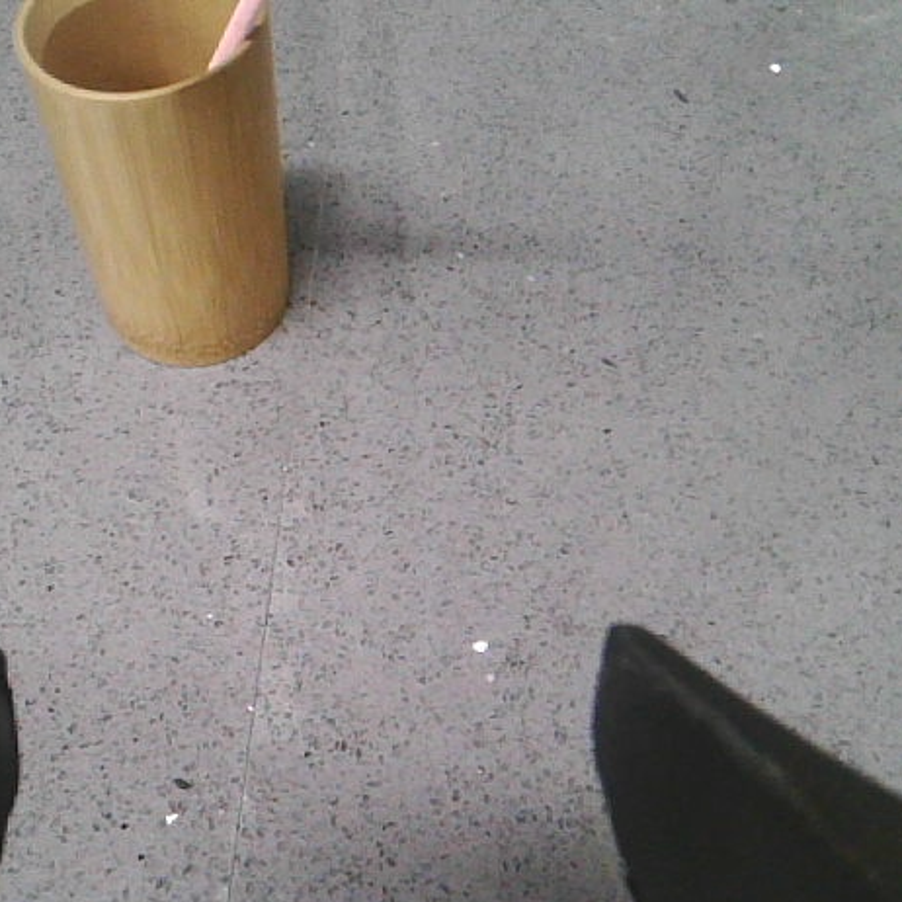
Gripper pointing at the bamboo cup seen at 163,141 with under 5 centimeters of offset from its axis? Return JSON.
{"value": false}

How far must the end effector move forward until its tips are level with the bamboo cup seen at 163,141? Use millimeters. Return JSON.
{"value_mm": 206}

